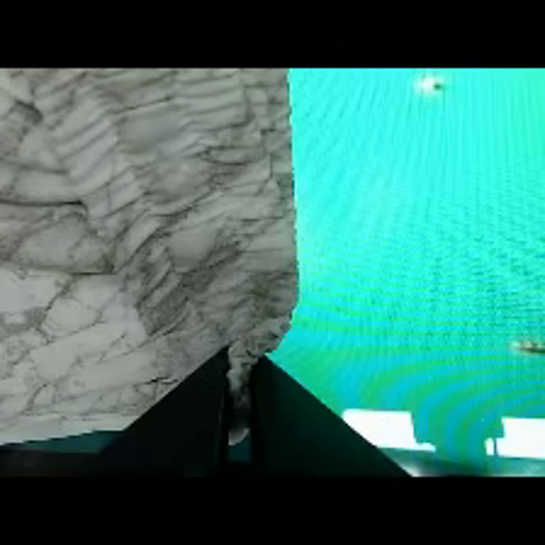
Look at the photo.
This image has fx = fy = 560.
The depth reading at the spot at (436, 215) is 15.8 centimetres.
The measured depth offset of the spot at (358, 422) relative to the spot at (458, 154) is 3.2 centimetres.
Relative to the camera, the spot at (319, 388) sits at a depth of 18.4 centimetres.
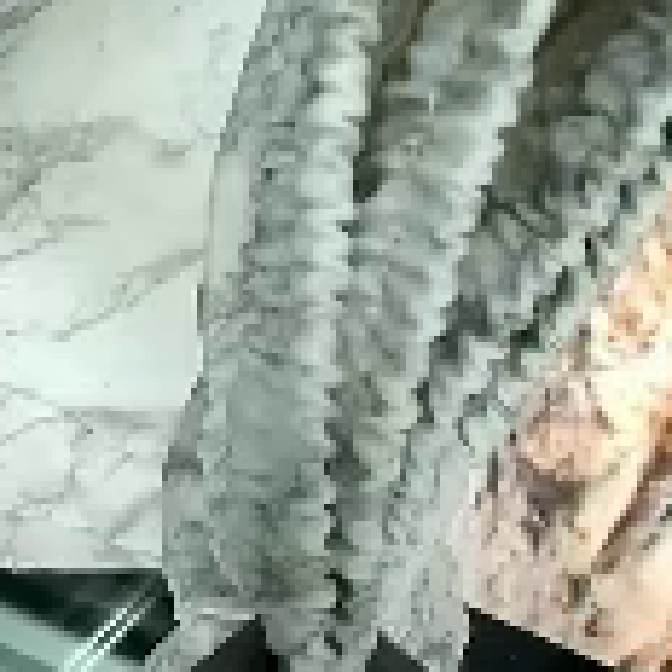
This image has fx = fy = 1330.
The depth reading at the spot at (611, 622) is 40.1 centimetres.
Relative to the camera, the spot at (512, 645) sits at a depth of 41.0 centimetres.
